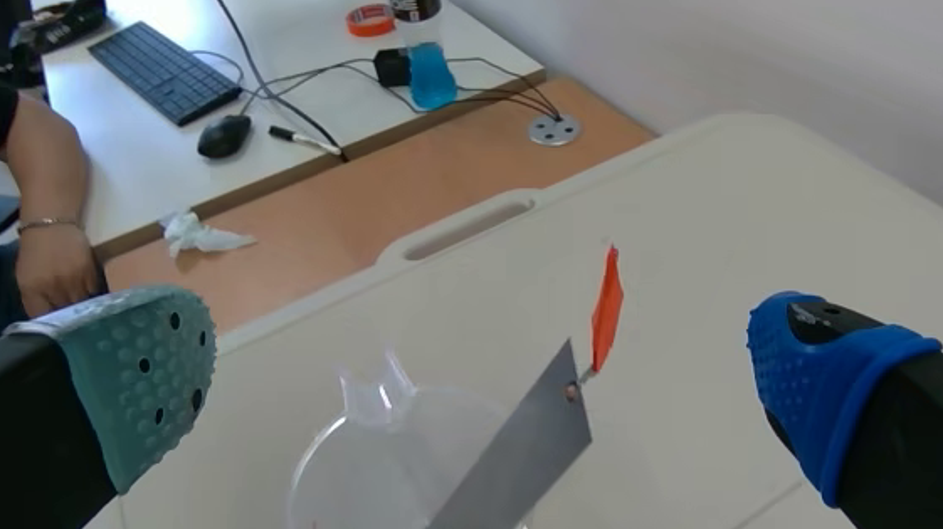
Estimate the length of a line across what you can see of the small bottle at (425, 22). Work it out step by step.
Real size: about 5.8 cm
Endpoints: (399, 28), (440, 19)
Size in pixels = sqrt((440 - 399)^2 + (28 - 19)^2) = 42 px
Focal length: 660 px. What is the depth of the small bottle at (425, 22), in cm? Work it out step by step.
Depth = focal length * real size / size in pixels = 660 * 5.8 / 42 = 91.1 cm
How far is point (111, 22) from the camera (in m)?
1.285
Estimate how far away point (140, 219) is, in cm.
85.4
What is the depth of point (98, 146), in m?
0.988
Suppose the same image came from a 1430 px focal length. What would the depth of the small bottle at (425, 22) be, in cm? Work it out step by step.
Depth = focal length * real size / size in pixels = 1430 * 5.8 / 42 = 197.5 cm
